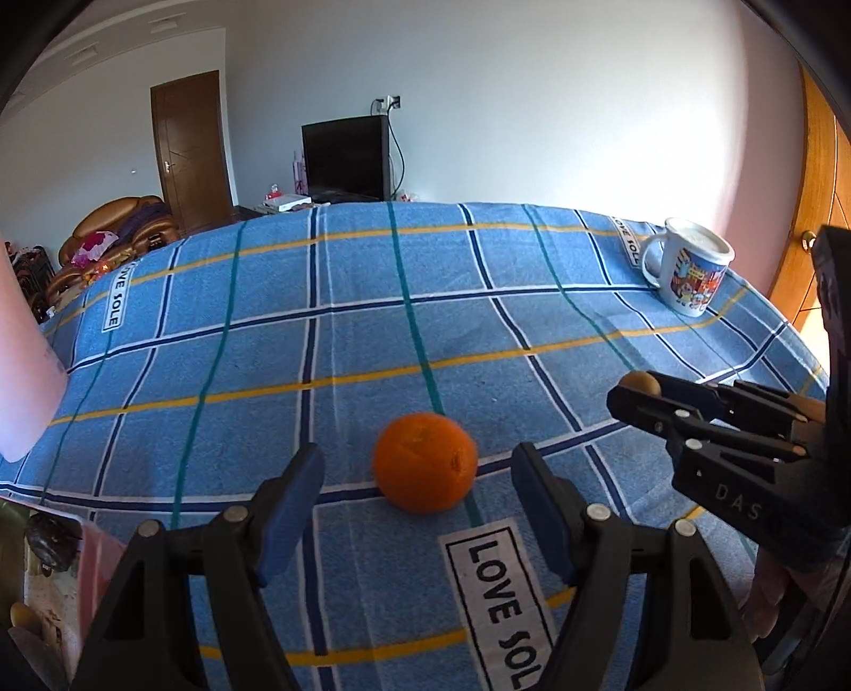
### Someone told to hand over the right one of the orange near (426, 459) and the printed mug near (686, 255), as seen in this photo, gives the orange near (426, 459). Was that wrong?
yes

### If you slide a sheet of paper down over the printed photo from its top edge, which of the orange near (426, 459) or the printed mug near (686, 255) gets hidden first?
the printed mug

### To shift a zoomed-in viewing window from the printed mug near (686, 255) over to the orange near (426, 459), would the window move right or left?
left

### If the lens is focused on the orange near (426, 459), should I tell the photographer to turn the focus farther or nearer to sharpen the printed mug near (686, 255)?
farther

